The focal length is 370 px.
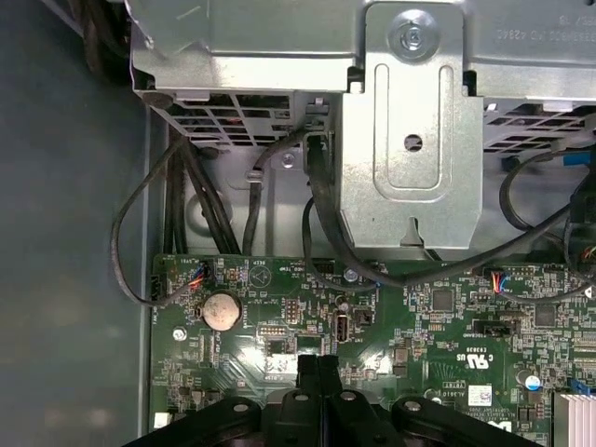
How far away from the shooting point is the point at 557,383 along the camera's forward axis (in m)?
0.204

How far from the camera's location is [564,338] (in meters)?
0.205

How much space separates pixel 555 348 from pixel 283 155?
0.618 feet

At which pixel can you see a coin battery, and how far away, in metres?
(223, 309), 0.199 metres

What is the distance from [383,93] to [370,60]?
0.040 ft

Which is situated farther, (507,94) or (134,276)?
(134,276)

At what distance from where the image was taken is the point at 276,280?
0.206m

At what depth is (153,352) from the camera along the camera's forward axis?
0.205 m

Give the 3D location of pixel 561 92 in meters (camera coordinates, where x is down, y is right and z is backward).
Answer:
(-0.047, 0.093, -0.128)

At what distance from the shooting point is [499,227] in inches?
8.61

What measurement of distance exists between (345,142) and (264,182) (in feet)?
0.336

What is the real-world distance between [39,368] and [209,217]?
11.5 centimetres

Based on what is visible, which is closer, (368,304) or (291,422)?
(291,422)

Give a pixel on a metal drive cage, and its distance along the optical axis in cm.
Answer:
(409, 140), 12.5 cm

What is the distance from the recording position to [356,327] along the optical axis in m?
0.205

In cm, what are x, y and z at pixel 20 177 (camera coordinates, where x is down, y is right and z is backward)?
(-1.5, -8.0, -10.6)

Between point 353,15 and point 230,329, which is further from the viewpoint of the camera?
point 230,329

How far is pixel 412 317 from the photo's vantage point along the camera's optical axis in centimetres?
20.5

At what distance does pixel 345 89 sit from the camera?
127 mm
